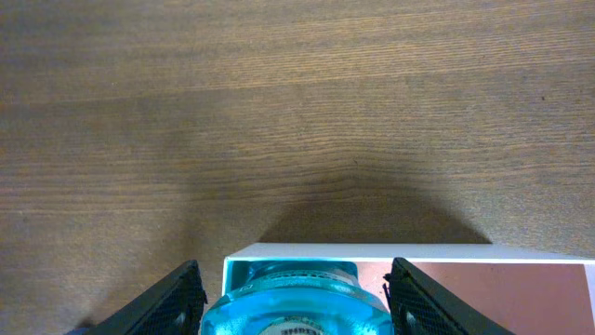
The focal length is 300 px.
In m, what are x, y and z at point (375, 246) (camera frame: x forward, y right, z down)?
(0.231, 0.059, 0.060)

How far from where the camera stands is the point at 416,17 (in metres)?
0.275

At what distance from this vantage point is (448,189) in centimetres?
24.8

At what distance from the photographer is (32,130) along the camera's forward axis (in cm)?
27.8

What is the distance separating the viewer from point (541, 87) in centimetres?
25.7

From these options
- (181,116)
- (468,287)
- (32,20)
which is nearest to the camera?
(468,287)

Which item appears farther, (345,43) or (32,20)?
(32,20)

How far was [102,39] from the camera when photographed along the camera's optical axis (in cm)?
29.0

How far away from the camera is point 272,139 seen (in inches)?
10.36

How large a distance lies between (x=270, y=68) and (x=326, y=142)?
3.41 inches

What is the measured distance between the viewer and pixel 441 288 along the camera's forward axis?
0.237ft

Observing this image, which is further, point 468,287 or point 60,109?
point 60,109

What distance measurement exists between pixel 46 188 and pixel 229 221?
171mm

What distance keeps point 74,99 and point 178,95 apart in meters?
0.101

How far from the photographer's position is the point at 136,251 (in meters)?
0.252

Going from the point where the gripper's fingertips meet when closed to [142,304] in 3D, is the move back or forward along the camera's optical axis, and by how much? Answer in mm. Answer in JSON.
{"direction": "back", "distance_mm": 29}

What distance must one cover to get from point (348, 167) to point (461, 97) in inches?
4.61

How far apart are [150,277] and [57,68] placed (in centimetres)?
22.0

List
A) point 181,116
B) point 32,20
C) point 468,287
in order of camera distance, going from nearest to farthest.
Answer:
1. point 468,287
2. point 181,116
3. point 32,20

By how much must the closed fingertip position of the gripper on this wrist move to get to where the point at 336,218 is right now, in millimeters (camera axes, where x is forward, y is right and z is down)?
(153, 32, 7)

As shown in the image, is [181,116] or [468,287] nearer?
[468,287]

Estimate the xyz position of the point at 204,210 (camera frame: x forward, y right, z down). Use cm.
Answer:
(25.5, -7.9, 3.6)

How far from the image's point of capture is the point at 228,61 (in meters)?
0.278

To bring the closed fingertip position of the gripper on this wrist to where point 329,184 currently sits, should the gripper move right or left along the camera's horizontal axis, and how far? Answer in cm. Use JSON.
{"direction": "right", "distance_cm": 2.7}

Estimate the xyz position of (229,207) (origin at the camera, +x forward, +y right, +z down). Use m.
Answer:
(0.254, -0.058, 0.033)

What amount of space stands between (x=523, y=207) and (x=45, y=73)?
446 millimetres

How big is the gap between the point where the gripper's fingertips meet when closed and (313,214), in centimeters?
15.5
